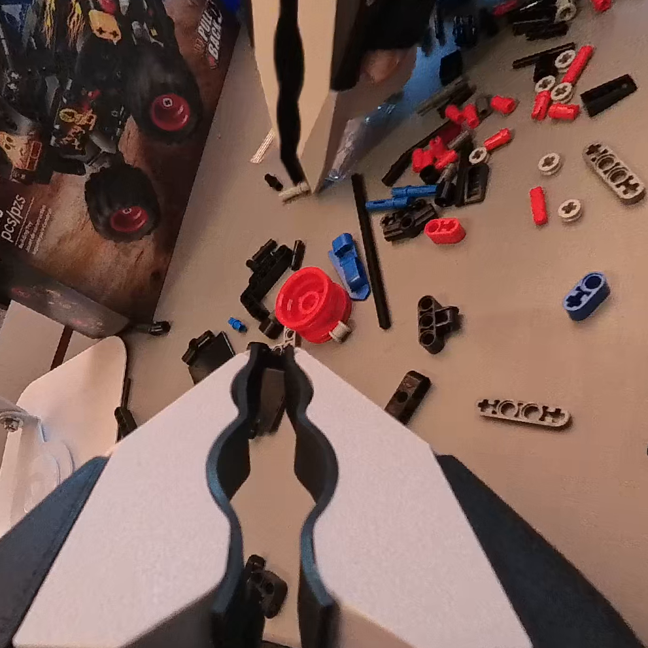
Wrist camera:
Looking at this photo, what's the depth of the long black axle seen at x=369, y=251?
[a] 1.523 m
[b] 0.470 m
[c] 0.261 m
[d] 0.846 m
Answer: c
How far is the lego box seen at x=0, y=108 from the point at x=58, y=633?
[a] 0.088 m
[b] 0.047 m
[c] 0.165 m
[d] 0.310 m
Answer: d
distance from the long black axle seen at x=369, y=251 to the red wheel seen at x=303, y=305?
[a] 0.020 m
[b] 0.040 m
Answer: b
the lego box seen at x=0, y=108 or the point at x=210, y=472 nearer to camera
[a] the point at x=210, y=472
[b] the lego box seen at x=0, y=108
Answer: a
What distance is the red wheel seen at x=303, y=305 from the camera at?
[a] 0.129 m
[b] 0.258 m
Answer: b
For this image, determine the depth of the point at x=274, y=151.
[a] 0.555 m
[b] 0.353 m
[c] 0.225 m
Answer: b
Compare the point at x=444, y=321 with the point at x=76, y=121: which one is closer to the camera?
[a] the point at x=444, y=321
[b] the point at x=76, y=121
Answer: a
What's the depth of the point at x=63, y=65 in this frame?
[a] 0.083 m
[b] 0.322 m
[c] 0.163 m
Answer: b
